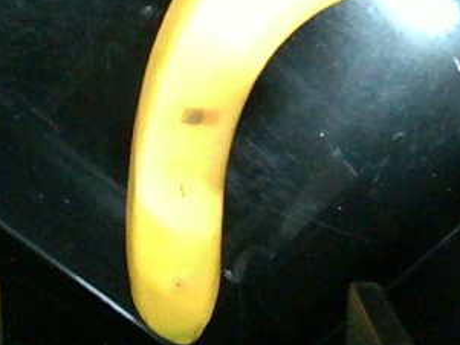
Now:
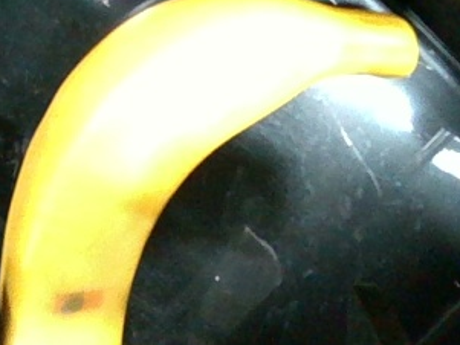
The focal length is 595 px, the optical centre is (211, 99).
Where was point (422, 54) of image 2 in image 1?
out of view
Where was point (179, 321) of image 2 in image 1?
[288, 169]
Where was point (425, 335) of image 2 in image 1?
out of view
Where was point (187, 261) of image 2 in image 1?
[298, 119]
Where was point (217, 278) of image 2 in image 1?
[322, 134]
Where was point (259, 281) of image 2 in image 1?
[356, 139]
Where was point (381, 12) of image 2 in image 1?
out of view
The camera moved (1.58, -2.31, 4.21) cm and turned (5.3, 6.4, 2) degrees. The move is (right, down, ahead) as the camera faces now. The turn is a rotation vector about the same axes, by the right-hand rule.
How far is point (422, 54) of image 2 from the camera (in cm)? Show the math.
In image 1: out of view, so can't triangulate
Estimated depth ≈ 17.8 cm
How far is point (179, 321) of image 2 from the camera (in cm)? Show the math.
In image 1: (288, 169)
Lens distortion: small
Corrected for the turn = (288, 169) rotated by (-5.3, -6.4, -2) degrees = (225, 223)
Disparity in y = 223 − 321 = -98 px
Pixels from centre = 223 − 99 = 124 px
Depth = (focal length × move down − pixels from centre × move ahead) ÷ disparity = (595 × (-2.31) − 124 × 4.21) ÷ (-98) = (-1374.45 − 522.04) ÷ (-98) = -1896.49 ÷ (-98) = 19.4 cm
